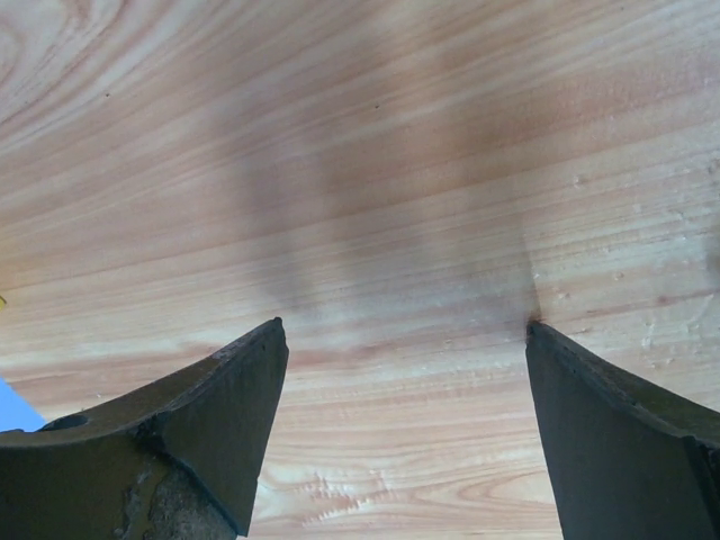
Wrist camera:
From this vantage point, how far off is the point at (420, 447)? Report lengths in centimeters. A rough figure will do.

19 cm.

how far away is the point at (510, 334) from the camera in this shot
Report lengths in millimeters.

148 mm.

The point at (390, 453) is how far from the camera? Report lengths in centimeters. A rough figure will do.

19 cm.

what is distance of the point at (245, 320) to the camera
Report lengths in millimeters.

172 mm.

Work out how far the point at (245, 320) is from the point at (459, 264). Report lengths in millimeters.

77 mm.

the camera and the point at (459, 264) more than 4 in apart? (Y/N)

Y.

